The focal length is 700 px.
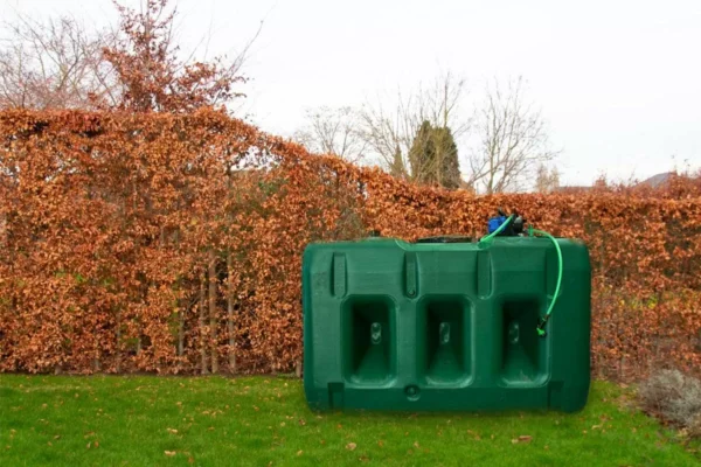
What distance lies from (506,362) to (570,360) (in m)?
0.18

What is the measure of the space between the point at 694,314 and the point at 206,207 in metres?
5.77

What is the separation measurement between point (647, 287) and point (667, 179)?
4686 millimetres

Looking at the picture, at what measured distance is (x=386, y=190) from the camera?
7773 millimetres

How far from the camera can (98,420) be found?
5688 mm

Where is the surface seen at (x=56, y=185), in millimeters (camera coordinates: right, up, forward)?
(-3275, 540, 7812)

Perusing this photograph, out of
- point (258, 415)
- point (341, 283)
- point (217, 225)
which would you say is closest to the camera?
point (341, 283)

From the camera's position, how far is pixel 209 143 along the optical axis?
311 inches

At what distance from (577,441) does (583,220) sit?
3.45m

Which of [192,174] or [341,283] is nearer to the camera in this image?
[341,283]

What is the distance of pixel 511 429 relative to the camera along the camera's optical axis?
17.8 ft

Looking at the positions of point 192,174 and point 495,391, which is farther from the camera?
point 192,174

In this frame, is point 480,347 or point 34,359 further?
point 34,359

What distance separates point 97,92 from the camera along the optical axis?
59.4 feet

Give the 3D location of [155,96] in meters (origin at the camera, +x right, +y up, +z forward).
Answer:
(-3.45, 2.44, 12.45)

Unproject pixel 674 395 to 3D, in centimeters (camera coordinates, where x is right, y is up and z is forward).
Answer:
(289, -144, 625)

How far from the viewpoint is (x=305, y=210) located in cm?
784

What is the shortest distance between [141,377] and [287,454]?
3.57 m

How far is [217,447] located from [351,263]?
350 cm

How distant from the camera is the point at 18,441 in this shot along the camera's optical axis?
5.00 m

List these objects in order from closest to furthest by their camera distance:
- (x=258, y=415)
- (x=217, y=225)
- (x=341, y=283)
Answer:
1. (x=341, y=283)
2. (x=258, y=415)
3. (x=217, y=225)

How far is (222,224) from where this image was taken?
7816 millimetres

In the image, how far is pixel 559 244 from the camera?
191 cm
